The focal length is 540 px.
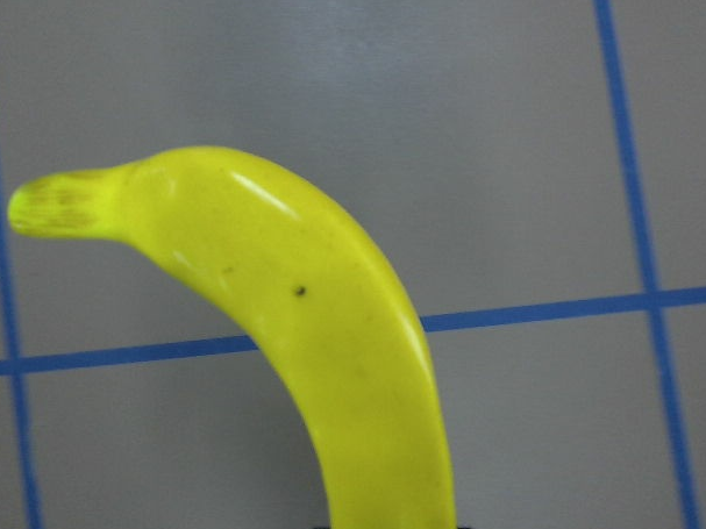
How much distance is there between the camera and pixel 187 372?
353 mm

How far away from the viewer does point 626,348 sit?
324 millimetres

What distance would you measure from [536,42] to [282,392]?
0.892 feet

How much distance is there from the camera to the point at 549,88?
331 mm

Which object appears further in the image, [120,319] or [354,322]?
[120,319]

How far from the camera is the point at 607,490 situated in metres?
0.323

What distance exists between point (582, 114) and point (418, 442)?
27.6 cm

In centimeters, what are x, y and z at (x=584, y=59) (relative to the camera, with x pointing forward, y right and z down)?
(32.9, 14.1, -12.5)

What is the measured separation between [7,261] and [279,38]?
0.789 ft

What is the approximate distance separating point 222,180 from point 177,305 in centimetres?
25.0

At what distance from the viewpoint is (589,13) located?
32.9 cm

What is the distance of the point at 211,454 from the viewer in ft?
1.149

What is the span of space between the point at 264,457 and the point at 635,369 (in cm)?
23.6

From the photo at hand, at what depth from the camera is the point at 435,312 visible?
33.6cm

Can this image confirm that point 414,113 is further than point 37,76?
No

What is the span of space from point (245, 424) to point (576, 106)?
28.8 cm

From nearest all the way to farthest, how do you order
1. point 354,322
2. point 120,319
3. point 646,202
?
point 354,322 < point 646,202 < point 120,319

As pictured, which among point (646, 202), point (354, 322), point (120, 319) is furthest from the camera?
point (120, 319)

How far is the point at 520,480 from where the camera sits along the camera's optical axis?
32.9cm

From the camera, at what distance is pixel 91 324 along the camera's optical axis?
360 millimetres

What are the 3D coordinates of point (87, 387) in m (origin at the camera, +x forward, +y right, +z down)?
(0.360, -0.179, 0.083)

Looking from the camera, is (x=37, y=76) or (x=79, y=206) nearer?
(x=79, y=206)

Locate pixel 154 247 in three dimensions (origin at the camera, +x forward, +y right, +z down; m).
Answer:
(0.130, -0.048, -0.004)
